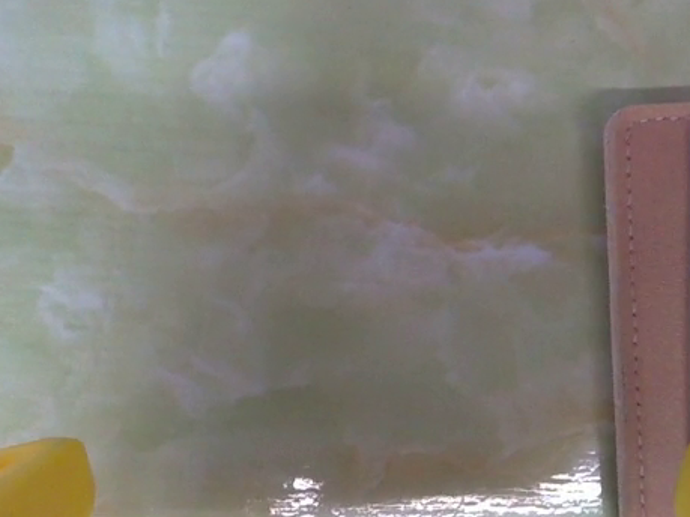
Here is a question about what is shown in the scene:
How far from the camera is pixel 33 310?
0.371 feet

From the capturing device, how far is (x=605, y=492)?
0.119 m

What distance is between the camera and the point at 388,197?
0.113m

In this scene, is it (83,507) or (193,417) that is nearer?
(83,507)

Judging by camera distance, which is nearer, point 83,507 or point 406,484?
point 83,507

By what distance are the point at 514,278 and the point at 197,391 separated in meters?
0.065

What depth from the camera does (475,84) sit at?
4.39 inches

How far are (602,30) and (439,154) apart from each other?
4.0cm

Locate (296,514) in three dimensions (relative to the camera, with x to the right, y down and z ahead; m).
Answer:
(-0.009, 0.051, 0.118)

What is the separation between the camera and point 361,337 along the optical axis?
115 millimetres

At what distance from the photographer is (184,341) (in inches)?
4.50

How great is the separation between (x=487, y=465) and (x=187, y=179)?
8.1 centimetres

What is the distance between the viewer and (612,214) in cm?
11.4

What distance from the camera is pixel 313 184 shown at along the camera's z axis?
11.2 centimetres

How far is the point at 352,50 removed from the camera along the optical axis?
0.362ft

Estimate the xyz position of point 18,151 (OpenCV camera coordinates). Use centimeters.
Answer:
(-6.0, -2.0, 11.1)

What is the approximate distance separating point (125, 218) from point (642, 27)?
0.348ft

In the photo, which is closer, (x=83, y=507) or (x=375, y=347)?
(x=83, y=507)

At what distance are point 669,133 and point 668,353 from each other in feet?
0.145

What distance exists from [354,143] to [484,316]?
0.042 m

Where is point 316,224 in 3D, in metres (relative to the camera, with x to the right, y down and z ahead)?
(-0.005, -0.006, 0.113)
